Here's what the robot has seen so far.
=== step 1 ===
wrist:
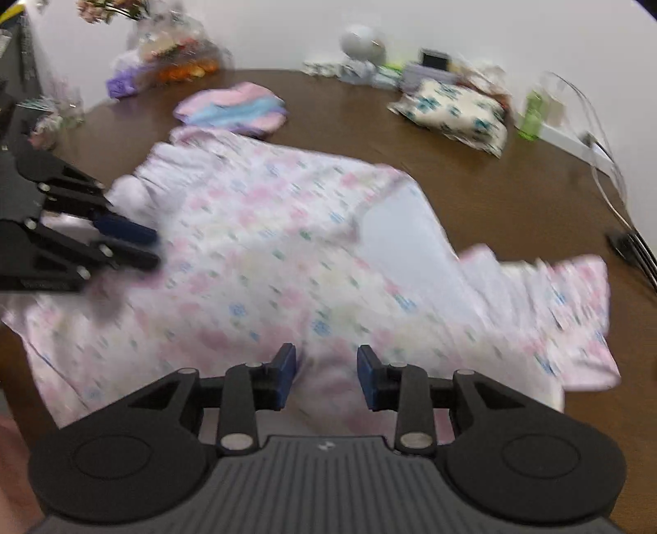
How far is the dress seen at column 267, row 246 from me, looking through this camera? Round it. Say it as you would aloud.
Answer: twenty-two centimetres
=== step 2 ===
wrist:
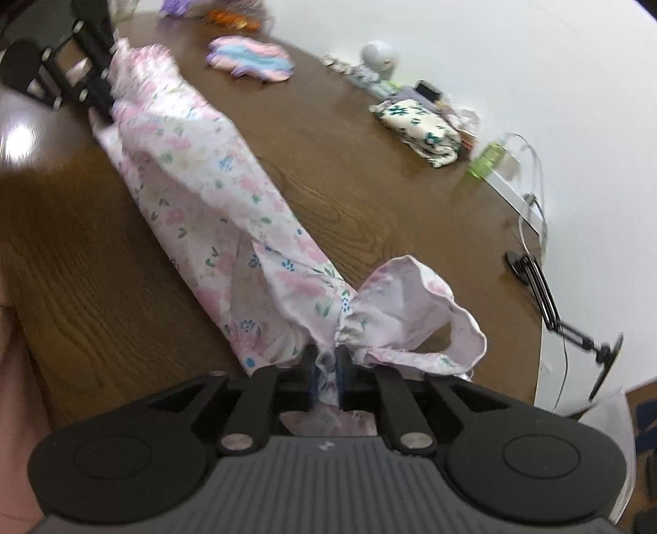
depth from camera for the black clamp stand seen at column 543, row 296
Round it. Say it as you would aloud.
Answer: thirty-five centimetres
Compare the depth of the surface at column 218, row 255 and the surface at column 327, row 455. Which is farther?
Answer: the surface at column 218, row 255
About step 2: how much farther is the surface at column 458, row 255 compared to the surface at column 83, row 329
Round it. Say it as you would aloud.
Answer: twenty centimetres
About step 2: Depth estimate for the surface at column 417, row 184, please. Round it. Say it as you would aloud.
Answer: thirty-nine centimetres
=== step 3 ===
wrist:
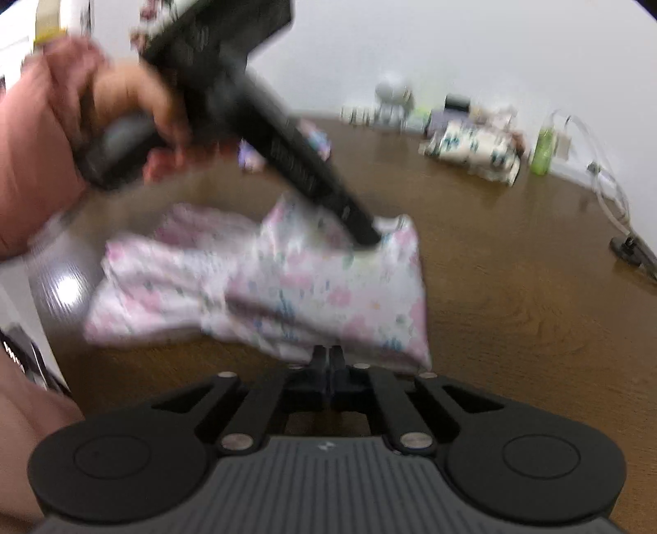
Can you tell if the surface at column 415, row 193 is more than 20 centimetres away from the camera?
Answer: yep
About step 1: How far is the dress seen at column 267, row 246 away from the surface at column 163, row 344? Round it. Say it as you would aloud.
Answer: ten centimetres
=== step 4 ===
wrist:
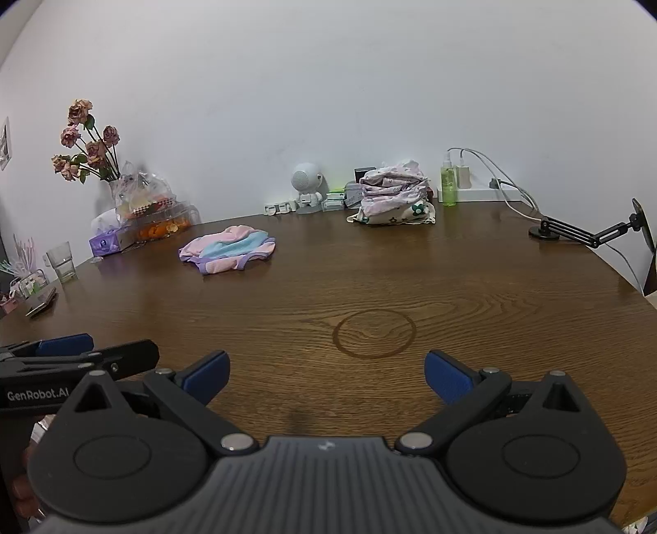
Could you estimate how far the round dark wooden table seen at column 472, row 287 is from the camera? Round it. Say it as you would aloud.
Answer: thirty-three centimetres
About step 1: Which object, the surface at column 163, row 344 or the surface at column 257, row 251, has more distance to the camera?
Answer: the surface at column 257, row 251
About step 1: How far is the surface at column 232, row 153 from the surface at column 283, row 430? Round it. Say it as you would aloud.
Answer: twenty-eight centimetres
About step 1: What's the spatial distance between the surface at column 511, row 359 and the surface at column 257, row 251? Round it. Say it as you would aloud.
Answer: nineteen centimetres
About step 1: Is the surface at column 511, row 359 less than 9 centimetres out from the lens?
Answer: nope
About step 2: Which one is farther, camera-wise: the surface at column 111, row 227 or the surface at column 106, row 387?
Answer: the surface at column 111, row 227
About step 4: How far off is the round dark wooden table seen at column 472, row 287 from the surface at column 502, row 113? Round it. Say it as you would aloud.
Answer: fifty-eight centimetres
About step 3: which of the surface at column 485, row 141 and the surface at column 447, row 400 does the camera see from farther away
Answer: the surface at column 485, row 141
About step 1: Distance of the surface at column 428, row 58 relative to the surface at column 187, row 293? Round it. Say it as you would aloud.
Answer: fifty-seven centimetres
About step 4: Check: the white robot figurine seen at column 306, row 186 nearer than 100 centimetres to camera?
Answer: yep
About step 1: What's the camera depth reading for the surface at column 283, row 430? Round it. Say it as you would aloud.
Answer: fifteen centimetres
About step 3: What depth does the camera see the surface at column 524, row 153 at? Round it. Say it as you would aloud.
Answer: fifty-one centimetres
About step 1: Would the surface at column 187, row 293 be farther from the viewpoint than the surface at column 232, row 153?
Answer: nope
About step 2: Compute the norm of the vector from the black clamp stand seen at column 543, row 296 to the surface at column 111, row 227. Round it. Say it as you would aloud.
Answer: forty-eight centimetres
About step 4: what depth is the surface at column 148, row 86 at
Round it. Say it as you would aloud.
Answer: eighty centimetres
